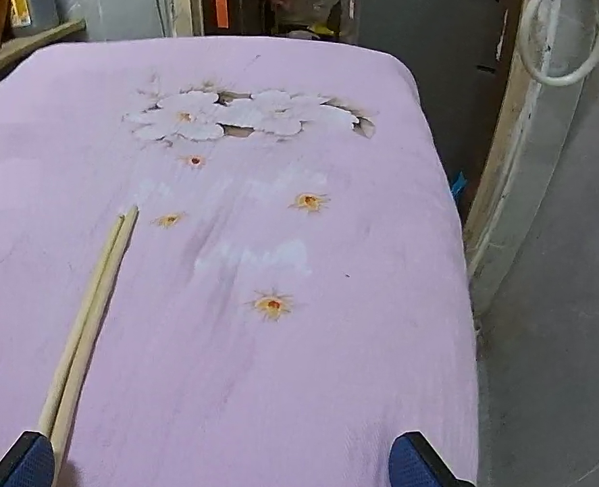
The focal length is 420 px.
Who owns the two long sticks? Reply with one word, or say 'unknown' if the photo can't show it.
Unknown
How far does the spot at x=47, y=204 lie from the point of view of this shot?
0.201 metres.
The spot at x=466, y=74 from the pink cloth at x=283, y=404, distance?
1.227 metres.
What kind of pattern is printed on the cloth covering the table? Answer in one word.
Floral
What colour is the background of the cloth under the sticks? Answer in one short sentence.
The cloth is light pink.
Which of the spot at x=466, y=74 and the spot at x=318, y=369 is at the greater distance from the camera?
The spot at x=466, y=74.
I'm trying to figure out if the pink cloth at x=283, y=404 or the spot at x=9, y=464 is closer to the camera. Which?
The spot at x=9, y=464.
